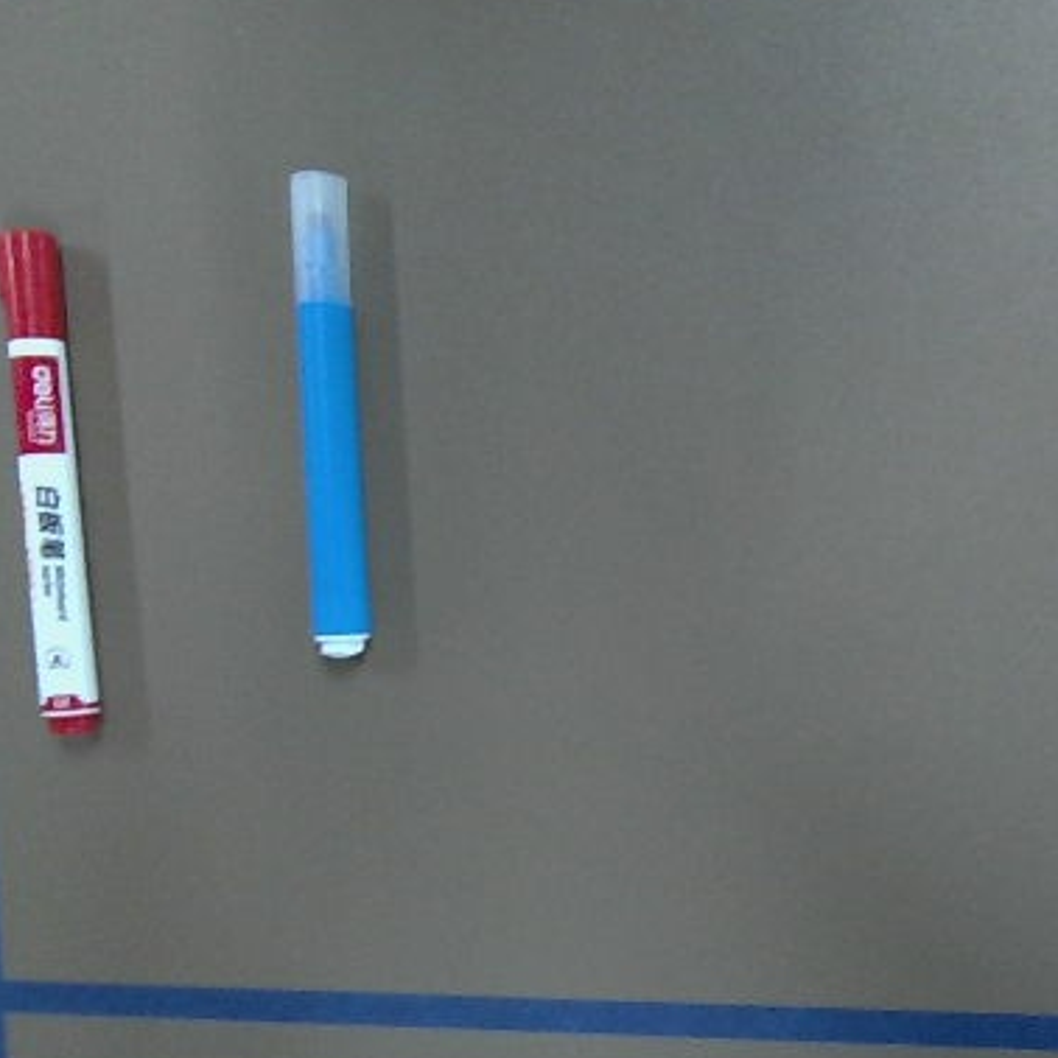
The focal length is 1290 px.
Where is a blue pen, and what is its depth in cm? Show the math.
Pixel: (317, 191)
Endpoints: (319, 171), (343, 657)
Size in the image = √((343 - 319)² + (657 - 171)²) = 487 px
Physical size ≈ 13.3 cm
Distance = focal length × physical size / size in the image = 1290 × 13.3 / 487 = 35.2 cm
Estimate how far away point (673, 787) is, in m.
0.359
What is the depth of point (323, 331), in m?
0.354
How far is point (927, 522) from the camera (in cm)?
34.6
